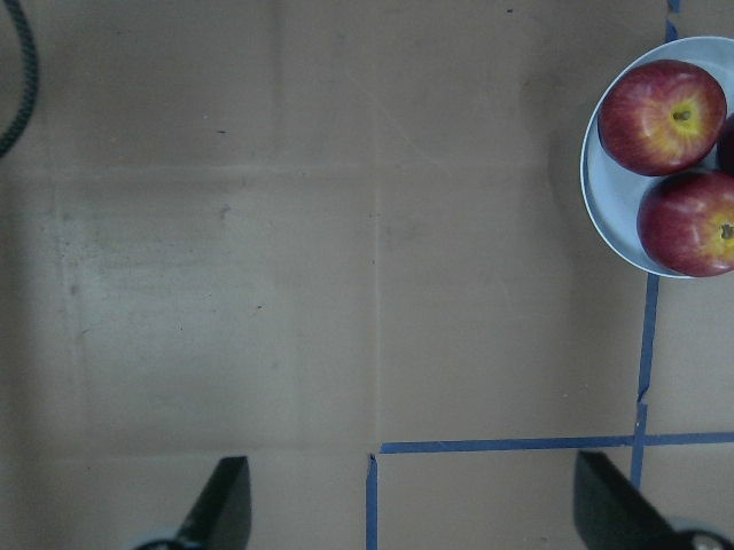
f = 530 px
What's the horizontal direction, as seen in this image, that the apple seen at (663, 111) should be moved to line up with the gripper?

Left

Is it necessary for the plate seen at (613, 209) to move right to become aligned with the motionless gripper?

No

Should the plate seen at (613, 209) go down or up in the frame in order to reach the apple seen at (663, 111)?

Up

